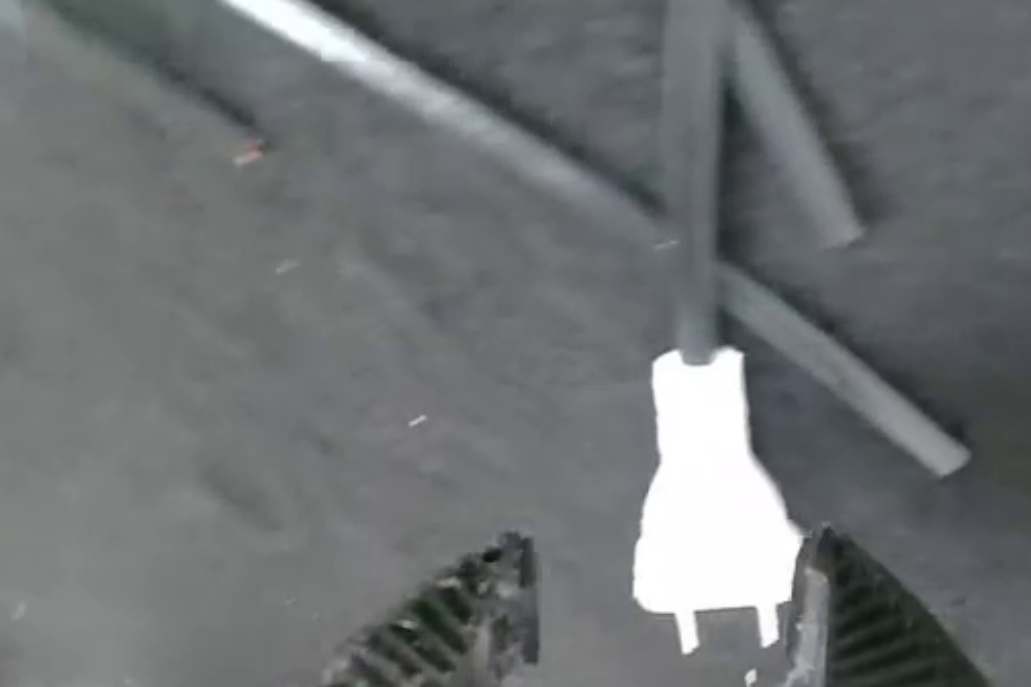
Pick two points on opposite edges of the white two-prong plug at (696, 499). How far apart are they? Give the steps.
Real size ≈ 2.1 cm
Opposite edges: (648, 495), (786, 508)
Size in pixels = √((786 - 648)² + (508 - 495)²) = 139 px
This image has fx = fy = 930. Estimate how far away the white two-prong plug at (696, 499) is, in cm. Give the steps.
Distance = focal length × real size / size in pixels = 930 × 2.1 / 139 = 14.1 cm
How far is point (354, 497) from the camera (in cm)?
16.0
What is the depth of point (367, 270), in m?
0.128
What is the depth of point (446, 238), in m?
0.121
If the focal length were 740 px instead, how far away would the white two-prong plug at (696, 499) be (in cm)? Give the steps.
Distance = focal length × real size / size in pixels = 740 × 2.1 / 139 = 11.2 cm
